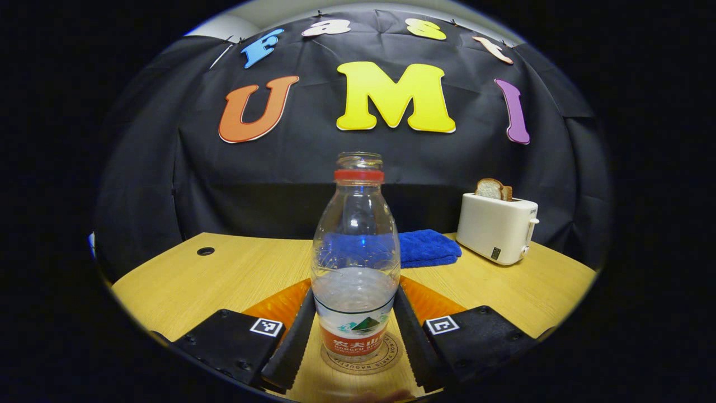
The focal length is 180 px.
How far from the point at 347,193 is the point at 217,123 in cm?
63.8

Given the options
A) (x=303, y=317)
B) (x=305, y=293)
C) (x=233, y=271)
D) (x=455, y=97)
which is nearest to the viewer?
(x=303, y=317)

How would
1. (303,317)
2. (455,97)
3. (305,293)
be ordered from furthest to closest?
(455,97)
(305,293)
(303,317)

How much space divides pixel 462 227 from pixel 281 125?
1.944ft

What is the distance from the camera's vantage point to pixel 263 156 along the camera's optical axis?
0.434 meters

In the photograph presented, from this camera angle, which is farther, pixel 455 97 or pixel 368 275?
pixel 455 97

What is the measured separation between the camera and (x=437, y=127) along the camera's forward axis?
41.4 centimetres

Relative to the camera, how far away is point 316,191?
0.453 m

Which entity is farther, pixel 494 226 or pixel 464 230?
pixel 464 230

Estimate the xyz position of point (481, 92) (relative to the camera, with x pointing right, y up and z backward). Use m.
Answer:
(0.395, 0.408, -0.350)

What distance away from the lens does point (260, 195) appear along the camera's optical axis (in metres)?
0.451

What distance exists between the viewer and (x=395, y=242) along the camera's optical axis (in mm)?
103

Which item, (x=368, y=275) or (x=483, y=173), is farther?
(x=483, y=173)

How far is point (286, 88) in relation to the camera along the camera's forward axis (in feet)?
1.384

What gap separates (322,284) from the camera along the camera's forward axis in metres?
0.096

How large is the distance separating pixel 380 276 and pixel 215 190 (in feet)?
1.923

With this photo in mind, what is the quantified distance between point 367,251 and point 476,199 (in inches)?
15.53

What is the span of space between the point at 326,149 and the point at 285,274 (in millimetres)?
347

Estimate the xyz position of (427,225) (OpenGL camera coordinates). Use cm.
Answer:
(20.0, -6.7, -48.1)

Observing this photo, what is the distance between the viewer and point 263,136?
0.429 m

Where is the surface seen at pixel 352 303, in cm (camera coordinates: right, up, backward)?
(-0.3, -6.5, -8.9)

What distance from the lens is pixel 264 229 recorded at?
48.0cm

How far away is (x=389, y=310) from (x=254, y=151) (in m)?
0.522
